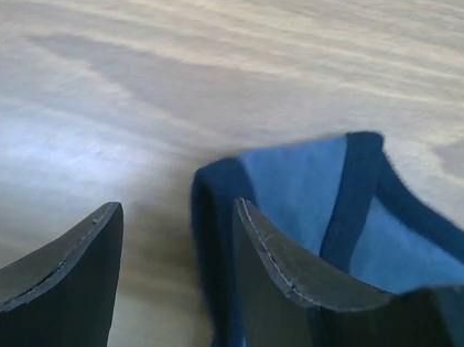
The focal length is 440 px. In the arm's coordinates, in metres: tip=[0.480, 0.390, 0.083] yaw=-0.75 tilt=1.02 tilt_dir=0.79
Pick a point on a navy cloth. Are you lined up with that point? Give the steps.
Navy cloth: at (333, 193)
Where the gripper would land if lowered vertically: (175, 213)
Gap right in the image ≈ 0.064 m
Gap up in the image ≈ 0.008 m
Image right, in the arm's axes = (cos(yaw), sin(yaw)) = (cos(-0.75), sin(-0.75)) = (0.732, -0.682)
Image up, in the arm's axes = (-sin(yaw), cos(yaw)) = (0.682, 0.732)
Move = gap right × image right + gap up × image up = 0.064 × (0.732, -0.682) + 0.008 × (0.682, 0.732) = (0.052, -0.038) m
New position = tip + move = (0.480, 0.390) + (0.052, -0.038) = (0.532, 0.352) m
Length of the move = √(0.052² + (-0.038)²) = 0.064 m
Lined up (within 0.02 m)? 0.064 ≥ 0.02, so no
